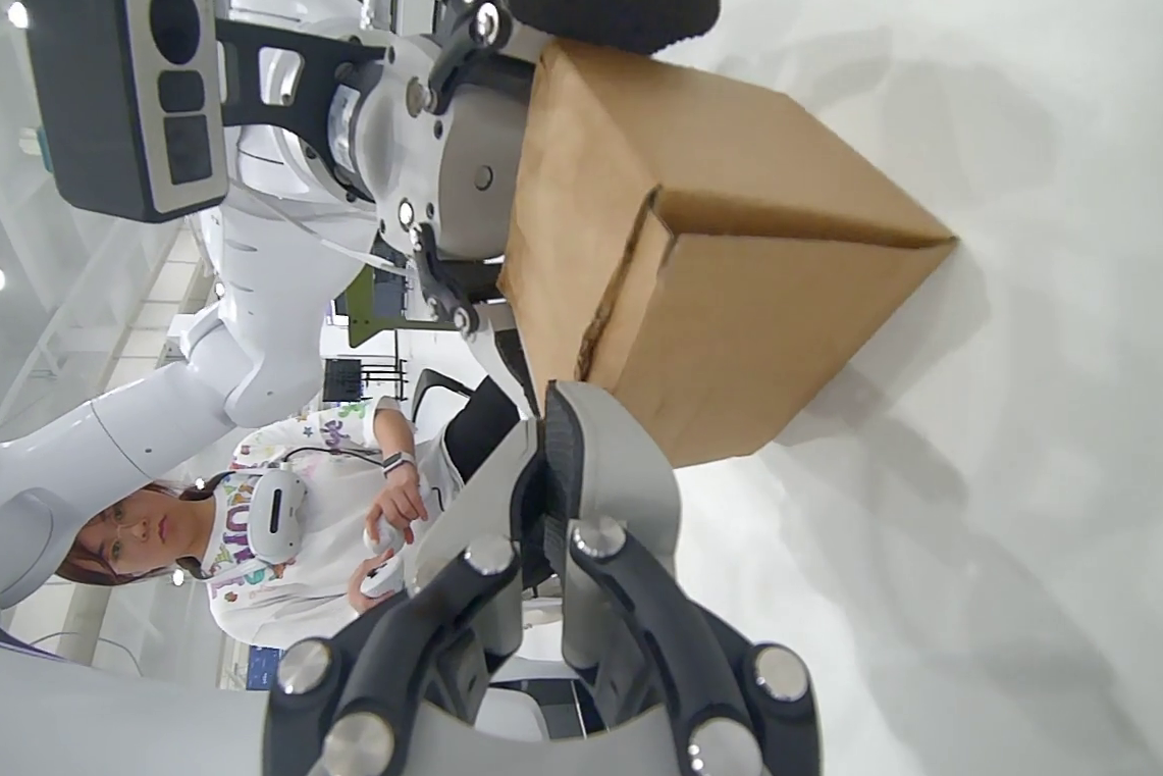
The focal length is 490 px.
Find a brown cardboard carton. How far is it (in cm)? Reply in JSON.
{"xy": [701, 255], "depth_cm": 8.8}
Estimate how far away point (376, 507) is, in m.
0.745
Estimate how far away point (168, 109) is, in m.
0.112
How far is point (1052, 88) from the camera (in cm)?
8.4
